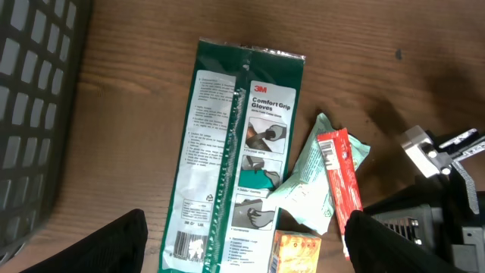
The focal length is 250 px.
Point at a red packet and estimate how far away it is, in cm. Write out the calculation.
Pixel: (341, 178)
Edge pixels: (333, 197), (358, 191)
Size in pixels = √((358 − 333)² + (197 − 191)²) = 26 px
Real size ≈ 3.0 cm
Distance = focal length × real size / size in pixels = 250 × 3.0 / 26 = 28.8 cm
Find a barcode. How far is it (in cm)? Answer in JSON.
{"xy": [189, 244], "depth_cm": 27.9}
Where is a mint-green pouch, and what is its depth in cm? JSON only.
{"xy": [311, 193], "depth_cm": 28.2}
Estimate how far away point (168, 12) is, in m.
0.314
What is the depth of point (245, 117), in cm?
30.0
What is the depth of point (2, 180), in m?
0.195
